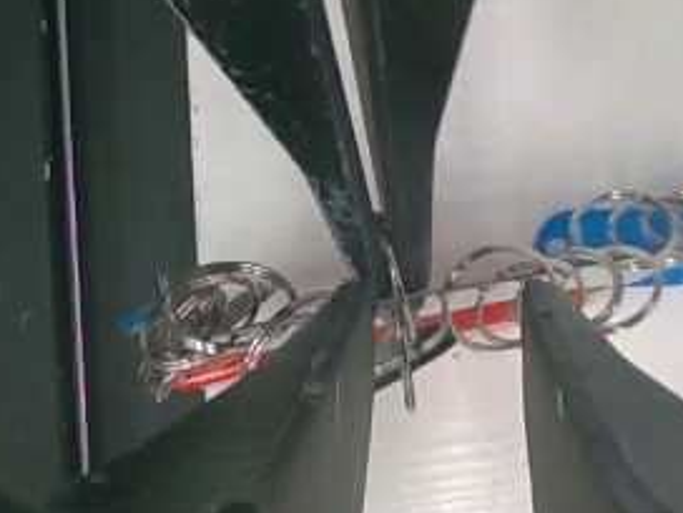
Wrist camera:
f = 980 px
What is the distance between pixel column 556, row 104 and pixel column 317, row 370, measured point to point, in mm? 190 mm or so.
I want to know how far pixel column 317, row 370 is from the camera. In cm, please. Approximately 10.8 cm.
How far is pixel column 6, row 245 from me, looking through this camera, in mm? It's about 280 mm away.
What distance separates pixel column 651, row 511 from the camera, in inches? It's roughly 2.6 in from the lens.
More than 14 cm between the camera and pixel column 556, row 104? yes
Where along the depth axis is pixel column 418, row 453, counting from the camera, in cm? I'd estimate 28.2 cm.
